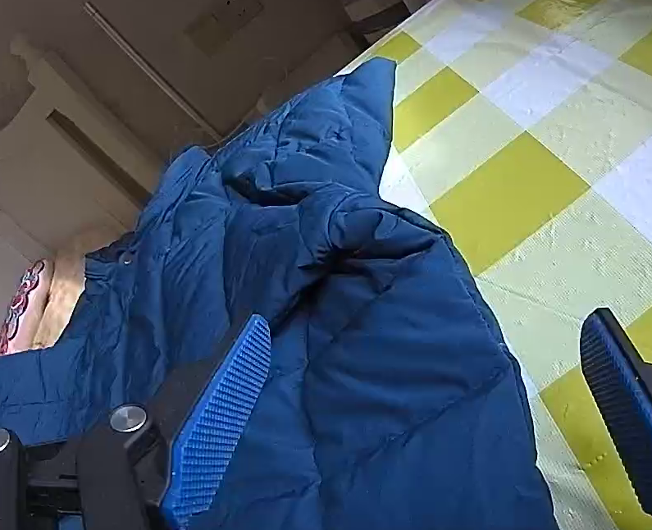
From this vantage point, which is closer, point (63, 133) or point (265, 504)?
point (265, 504)

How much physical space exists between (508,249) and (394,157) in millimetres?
114

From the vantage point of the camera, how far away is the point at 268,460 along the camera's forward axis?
165 mm

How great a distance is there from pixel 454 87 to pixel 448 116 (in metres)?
0.03

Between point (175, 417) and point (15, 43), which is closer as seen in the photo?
point (175, 417)

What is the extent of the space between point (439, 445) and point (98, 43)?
3.900ft

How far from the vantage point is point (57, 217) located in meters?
1.23

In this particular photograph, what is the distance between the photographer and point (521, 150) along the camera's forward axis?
207mm

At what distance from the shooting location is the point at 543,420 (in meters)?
0.13

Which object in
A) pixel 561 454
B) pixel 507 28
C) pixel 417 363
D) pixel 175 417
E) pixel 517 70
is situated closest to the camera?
pixel 175 417

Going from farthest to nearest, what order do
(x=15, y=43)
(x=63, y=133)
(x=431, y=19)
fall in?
(x=63, y=133) > (x=15, y=43) > (x=431, y=19)

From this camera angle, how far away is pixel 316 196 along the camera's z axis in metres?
0.21

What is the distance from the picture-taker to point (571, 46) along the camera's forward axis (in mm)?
224

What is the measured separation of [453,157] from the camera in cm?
23.8

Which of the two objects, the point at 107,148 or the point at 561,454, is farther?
the point at 107,148

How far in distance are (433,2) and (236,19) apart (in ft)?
2.53

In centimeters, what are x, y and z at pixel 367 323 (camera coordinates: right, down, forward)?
(1.3, 1.9, 16.6)

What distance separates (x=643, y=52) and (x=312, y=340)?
0.629 ft

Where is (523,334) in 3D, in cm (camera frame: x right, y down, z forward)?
(6.3, 2.4, 15.6)

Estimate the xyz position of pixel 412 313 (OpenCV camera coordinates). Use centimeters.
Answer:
(2.7, 1.5, 15.7)

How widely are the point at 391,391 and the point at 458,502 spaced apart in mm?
42

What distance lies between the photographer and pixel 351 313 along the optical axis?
0.18 metres

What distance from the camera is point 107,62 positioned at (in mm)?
1048
